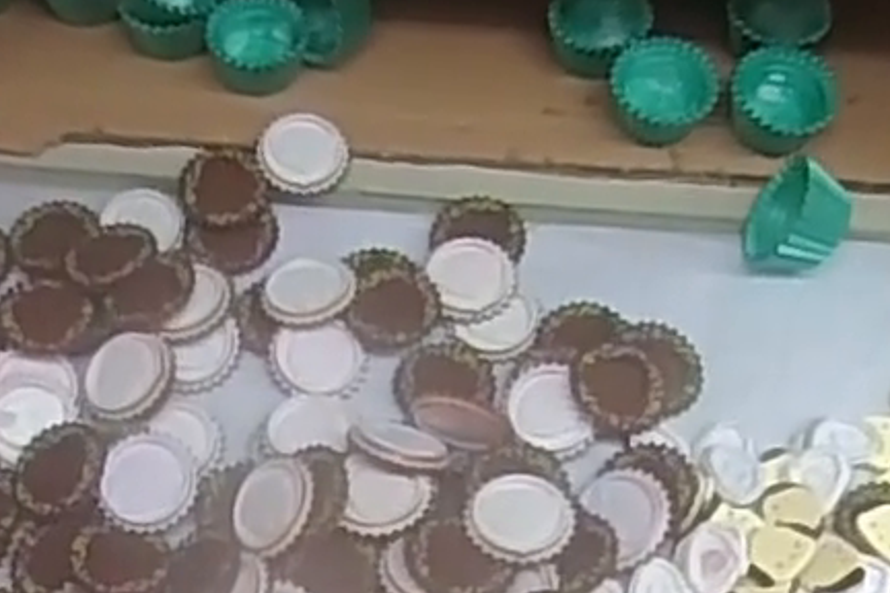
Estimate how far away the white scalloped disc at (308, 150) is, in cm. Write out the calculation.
Endpoints: (255, 155), (350, 155)
Real span: about 3.0 cm
Span in the image = 350 - 255 = 95 px
Focal length: about 1340 px
Depth = focal length * real span / span in the image = 1340 * 3.0 / 95 = 42.3 cm
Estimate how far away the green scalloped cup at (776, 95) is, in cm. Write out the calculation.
Endpoints: (727, 101), (839, 101)
Real span: about 3.5 cm
Span in the image = 839 - 727 = 112 px
Depth = focal length * real span / span in the image = 1340 * 3.5 / 112 = 41.9 cm
